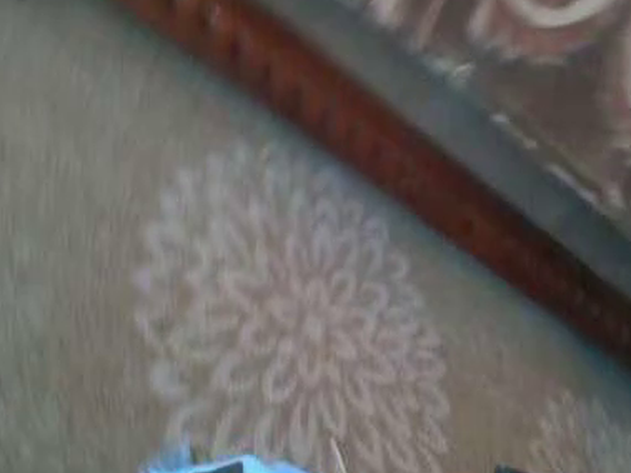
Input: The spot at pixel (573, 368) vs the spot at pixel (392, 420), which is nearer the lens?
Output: the spot at pixel (392, 420)
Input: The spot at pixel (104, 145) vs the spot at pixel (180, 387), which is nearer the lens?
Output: the spot at pixel (180, 387)
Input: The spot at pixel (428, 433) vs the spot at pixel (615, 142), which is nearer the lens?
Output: the spot at pixel (615, 142)
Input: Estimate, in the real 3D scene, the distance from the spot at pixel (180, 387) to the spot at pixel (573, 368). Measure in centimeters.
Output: 74.0cm
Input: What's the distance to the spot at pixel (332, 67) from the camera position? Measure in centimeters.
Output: 66.2cm
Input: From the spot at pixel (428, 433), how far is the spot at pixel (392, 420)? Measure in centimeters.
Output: 6.2cm
